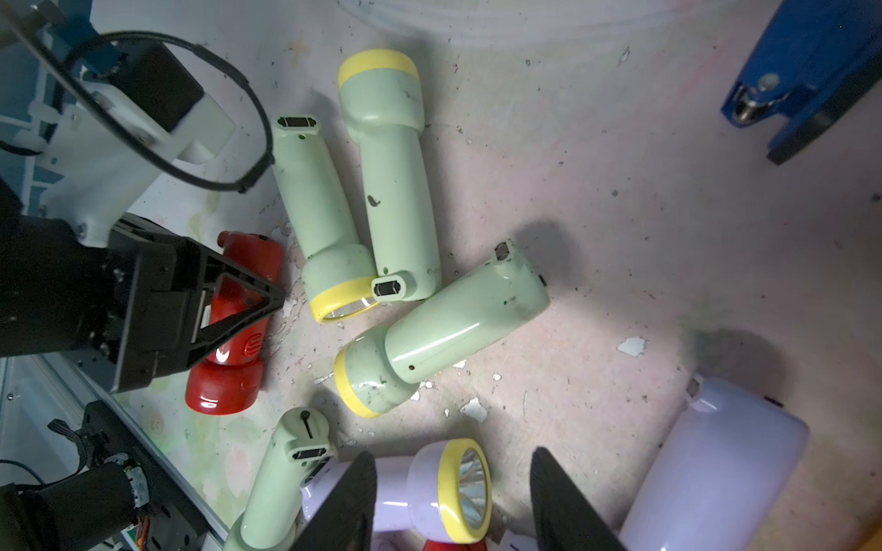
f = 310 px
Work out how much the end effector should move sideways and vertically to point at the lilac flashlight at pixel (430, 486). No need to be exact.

0.01 metres left; 0.07 metres down

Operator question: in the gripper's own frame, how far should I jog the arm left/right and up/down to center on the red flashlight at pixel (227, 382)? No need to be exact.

0.16 metres left; 0.07 metres down

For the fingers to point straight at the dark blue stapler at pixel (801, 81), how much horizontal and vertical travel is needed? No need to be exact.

0.13 metres right; 0.10 metres up

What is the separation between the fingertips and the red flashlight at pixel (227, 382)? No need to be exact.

roughly 0.20 metres

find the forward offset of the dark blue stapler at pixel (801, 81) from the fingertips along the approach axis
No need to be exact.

roughly 0.07 metres

